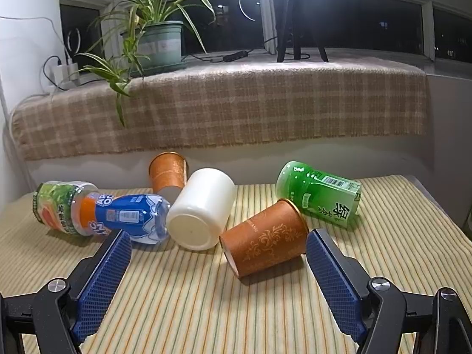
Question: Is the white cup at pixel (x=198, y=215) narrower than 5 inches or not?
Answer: Yes

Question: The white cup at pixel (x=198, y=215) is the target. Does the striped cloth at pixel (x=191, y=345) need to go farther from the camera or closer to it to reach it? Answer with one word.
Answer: Farther

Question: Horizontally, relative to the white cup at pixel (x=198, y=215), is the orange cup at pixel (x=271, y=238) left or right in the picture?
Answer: Right

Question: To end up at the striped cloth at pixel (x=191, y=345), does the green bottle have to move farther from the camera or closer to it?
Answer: Closer

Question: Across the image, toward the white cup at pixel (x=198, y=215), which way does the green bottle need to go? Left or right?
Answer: Left

